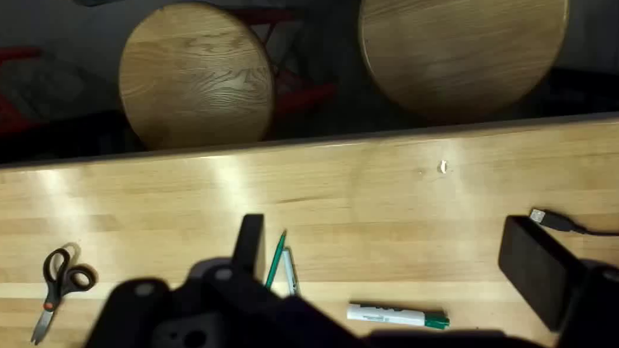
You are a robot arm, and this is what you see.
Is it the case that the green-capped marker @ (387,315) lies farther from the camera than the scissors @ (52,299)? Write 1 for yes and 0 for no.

0

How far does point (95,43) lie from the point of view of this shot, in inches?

64 in

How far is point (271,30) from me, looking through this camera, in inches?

56 in

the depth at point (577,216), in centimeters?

46 cm

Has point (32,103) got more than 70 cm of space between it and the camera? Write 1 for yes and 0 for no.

1

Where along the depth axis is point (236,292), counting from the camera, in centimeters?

11 cm

